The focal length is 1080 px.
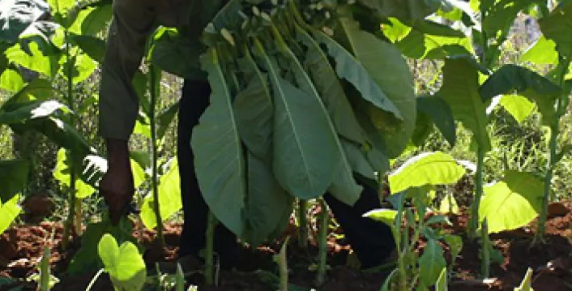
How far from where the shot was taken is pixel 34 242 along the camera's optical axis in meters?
4.05

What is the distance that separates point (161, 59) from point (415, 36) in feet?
3.13

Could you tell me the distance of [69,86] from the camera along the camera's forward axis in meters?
3.86

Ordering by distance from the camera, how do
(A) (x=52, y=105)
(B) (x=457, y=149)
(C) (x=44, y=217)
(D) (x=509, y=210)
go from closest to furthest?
(A) (x=52, y=105) < (D) (x=509, y=210) < (C) (x=44, y=217) < (B) (x=457, y=149)

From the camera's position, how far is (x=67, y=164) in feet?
12.5

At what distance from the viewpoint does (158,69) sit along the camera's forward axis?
11.8ft

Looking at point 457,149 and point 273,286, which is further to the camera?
point 457,149

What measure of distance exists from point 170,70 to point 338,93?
0.54 meters

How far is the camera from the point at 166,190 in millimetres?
4002

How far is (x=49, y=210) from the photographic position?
4.96 m

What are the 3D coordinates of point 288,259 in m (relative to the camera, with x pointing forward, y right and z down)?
(3.81, 0.01, 0.40)

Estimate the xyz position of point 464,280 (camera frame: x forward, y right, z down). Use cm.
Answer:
(327, 54, 41)

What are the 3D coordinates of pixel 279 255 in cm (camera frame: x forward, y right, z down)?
(279, -2, 28)

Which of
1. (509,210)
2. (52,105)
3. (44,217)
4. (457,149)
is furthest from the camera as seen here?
(457,149)

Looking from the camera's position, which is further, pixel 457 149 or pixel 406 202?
pixel 457 149

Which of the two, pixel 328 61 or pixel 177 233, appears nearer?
pixel 328 61

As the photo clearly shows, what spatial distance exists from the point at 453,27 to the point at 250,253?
105 centimetres

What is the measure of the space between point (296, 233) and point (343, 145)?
936 millimetres

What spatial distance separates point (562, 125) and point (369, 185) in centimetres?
284

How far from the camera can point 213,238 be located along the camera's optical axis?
351 centimetres

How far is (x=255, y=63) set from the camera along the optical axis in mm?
3261

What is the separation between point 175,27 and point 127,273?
1586 millimetres

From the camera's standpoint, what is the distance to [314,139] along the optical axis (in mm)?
3094
